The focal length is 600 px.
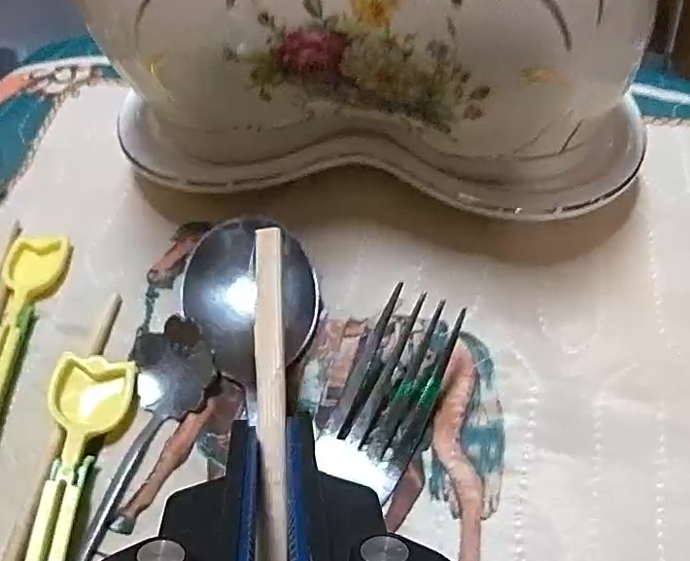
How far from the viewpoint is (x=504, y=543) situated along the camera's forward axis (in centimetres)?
13.1

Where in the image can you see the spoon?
(250,286)

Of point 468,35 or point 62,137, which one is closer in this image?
point 468,35

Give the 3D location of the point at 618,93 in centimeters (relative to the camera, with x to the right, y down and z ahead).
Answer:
(7.7, -5.2, 15.0)

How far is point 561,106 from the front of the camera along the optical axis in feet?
0.464

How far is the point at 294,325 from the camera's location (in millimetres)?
164

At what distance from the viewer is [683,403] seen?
146 millimetres

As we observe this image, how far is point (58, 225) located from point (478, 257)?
5.96 inches

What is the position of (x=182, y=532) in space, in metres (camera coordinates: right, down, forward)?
(-0.024, 0.039, 0.084)

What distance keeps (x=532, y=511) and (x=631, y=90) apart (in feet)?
0.595

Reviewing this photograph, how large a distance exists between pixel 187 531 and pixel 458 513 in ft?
0.251

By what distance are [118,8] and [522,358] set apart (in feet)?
0.470

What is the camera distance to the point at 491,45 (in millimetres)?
128

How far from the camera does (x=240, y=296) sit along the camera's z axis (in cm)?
16.3

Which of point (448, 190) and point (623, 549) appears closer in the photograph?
point (623, 549)

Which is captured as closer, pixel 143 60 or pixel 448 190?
pixel 143 60

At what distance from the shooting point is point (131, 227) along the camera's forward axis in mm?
203

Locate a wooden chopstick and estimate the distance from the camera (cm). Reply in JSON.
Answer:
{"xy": [269, 349], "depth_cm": 13.1}

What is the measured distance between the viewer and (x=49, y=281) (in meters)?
0.186
